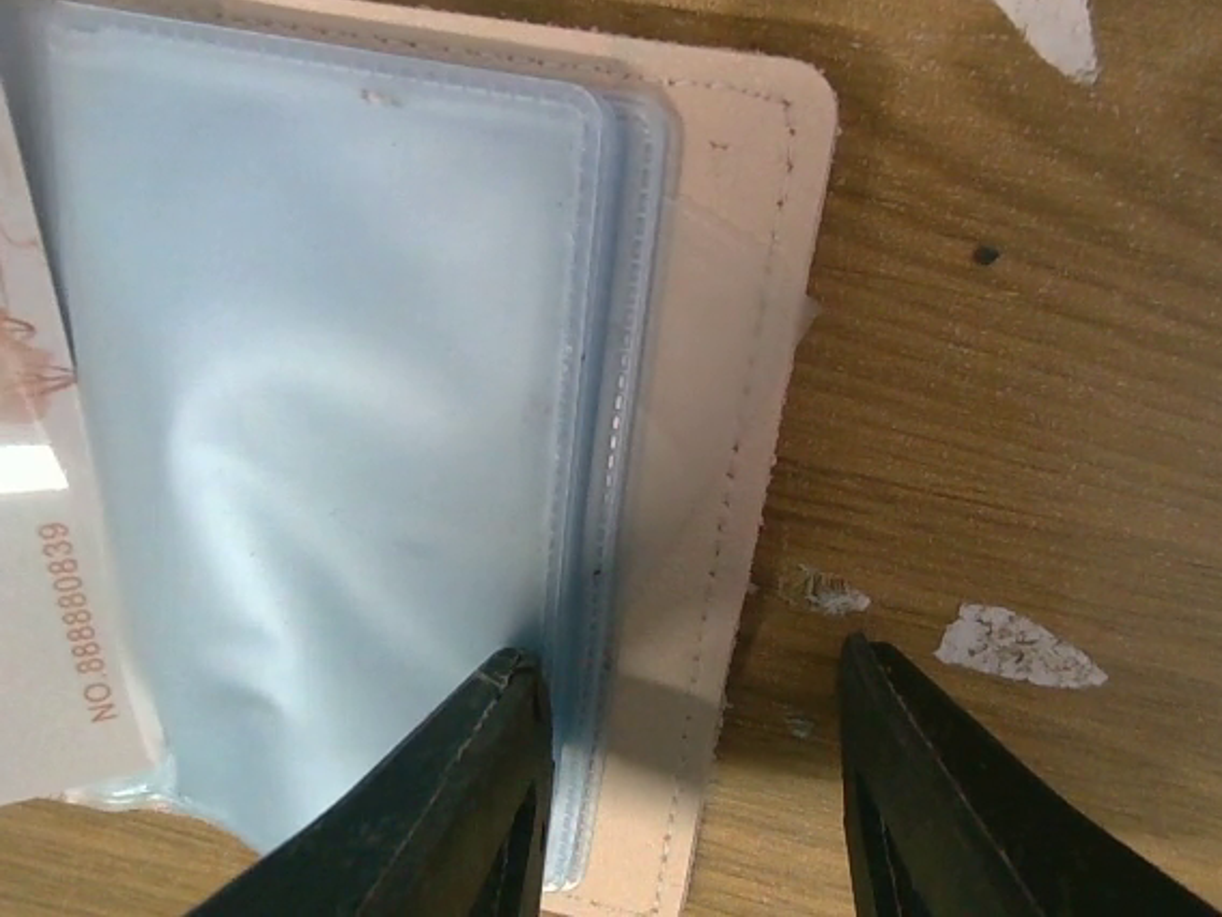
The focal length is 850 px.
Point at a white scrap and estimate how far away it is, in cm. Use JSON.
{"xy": [992, 638], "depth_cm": 9.3}
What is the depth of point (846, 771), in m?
0.095
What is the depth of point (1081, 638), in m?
0.091
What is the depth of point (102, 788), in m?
0.106
